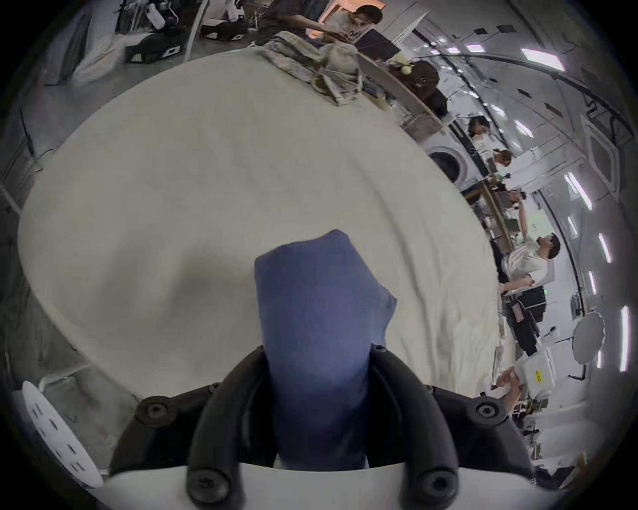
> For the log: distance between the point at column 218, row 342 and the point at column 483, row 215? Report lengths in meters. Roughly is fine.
3.19
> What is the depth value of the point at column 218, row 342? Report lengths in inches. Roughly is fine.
6
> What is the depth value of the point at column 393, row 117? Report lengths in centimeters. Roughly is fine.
127
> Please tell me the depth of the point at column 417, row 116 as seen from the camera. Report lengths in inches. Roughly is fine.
42
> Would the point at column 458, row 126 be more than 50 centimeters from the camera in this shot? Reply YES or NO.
YES
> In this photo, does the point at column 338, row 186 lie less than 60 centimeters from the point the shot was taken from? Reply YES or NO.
YES
